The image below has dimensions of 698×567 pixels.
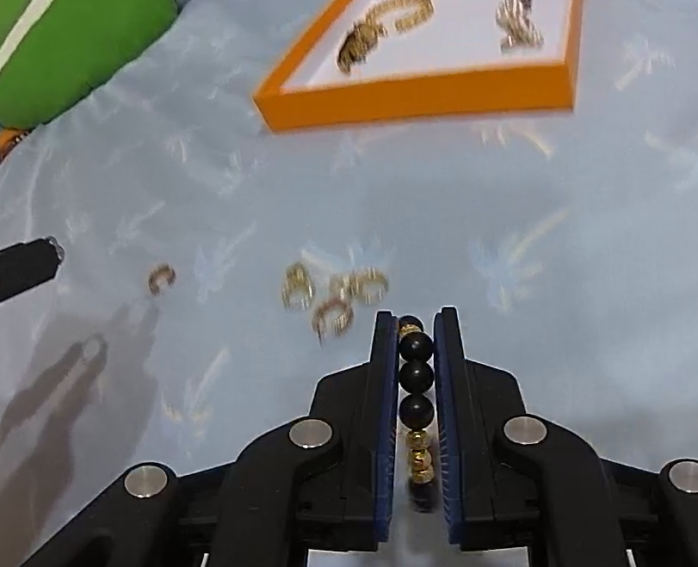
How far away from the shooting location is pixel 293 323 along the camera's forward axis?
24.3 centimetres

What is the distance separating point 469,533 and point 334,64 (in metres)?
0.39

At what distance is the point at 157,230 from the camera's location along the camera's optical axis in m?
0.34

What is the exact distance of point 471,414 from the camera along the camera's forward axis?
0.269 ft

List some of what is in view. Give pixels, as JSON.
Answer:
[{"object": "beaded bracelet", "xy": [416, 399]}]

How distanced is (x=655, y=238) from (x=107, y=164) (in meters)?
0.44

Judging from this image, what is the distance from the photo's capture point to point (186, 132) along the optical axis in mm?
420

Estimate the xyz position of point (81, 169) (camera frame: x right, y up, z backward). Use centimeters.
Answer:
(-26.9, 10.2, -47.4)

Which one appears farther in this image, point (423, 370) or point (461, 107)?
point (461, 107)

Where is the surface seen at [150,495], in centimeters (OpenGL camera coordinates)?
(-2.8, -3.0, -6.6)

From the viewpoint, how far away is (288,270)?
26.5 cm

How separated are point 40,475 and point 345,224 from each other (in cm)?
22.2

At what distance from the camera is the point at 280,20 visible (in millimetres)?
490

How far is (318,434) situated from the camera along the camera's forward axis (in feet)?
0.25

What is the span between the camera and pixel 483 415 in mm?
82

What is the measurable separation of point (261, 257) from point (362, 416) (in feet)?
0.67

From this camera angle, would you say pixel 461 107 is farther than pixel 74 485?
Yes

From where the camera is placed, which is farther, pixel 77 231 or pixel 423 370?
pixel 77 231
